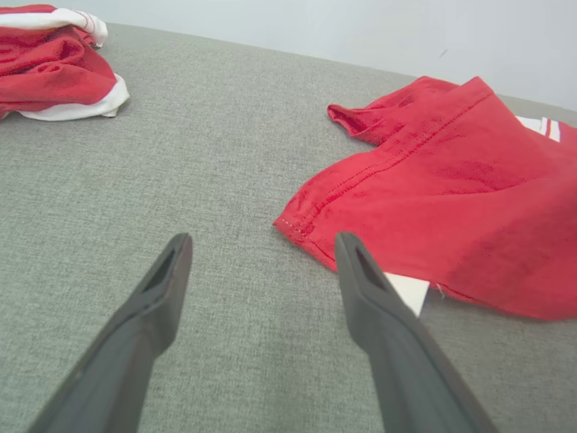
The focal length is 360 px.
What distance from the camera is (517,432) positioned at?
5.94 inches

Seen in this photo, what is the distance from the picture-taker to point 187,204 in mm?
195

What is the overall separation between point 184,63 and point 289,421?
1.023 ft

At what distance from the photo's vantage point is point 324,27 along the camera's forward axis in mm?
586

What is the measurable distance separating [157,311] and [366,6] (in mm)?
621

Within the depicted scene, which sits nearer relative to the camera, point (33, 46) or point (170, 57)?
point (33, 46)

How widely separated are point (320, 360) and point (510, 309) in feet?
0.339

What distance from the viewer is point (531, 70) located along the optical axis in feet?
2.050

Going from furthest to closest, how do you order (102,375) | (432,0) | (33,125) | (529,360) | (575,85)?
(575,85), (432,0), (33,125), (529,360), (102,375)

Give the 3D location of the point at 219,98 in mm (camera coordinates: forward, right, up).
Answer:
(282, -55, 94)

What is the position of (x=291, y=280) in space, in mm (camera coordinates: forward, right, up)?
(175, 1, -32)

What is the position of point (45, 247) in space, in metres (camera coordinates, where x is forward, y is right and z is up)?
(0.162, -0.119, -0.015)

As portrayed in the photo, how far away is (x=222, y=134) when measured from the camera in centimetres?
24.4

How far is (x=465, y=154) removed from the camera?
9.53 inches

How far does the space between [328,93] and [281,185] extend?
14.7 cm

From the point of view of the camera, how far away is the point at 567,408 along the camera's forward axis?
0.531 ft

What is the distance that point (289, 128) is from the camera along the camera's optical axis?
26.4 centimetres

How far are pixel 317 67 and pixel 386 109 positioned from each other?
14.5 centimetres

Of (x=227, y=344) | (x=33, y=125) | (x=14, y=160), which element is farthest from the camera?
(x=33, y=125)

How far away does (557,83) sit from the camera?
0.636 m

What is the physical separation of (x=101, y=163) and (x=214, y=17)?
18.54 inches

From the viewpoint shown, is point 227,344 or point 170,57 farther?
point 170,57
